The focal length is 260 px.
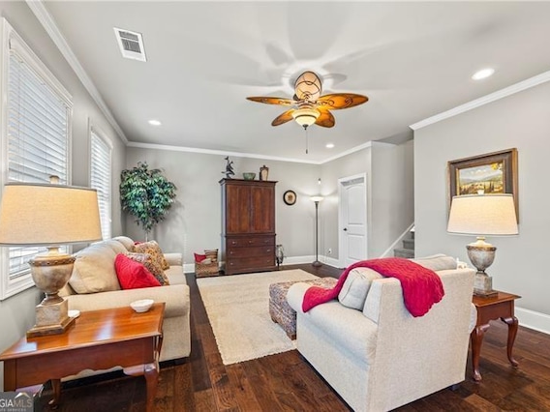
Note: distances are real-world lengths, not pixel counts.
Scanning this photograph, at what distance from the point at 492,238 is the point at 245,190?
4.12m

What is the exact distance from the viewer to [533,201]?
277 cm

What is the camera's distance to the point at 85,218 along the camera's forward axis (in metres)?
1.37

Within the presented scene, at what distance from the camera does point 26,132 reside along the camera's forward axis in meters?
1.81

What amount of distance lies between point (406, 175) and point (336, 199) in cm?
162

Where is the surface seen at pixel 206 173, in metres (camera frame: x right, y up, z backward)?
(-1.48, 0.71, -5.78)

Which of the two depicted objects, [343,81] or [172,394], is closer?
[172,394]

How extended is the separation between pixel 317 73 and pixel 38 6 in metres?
2.17

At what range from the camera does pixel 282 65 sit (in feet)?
8.18

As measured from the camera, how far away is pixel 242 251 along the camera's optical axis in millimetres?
5430

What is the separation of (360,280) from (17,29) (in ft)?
8.69

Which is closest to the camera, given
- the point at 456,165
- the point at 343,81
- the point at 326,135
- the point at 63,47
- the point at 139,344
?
the point at 139,344

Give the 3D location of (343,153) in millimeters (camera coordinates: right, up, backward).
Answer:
(1563, 1203, -5926)

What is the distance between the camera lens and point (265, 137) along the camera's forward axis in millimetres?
4827

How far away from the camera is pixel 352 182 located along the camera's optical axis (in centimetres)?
576

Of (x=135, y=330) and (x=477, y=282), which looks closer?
(x=135, y=330)

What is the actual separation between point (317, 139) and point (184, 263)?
12.2 feet

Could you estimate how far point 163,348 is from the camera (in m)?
2.14

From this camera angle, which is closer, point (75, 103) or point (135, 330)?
point (135, 330)

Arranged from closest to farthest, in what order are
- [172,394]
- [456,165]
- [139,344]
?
1. [139,344]
2. [172,394]
3. [456,165]

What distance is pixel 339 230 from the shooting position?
240 inches

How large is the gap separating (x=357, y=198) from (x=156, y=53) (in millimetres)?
4452

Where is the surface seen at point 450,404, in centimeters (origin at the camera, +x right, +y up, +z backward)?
(115, -130, -168)
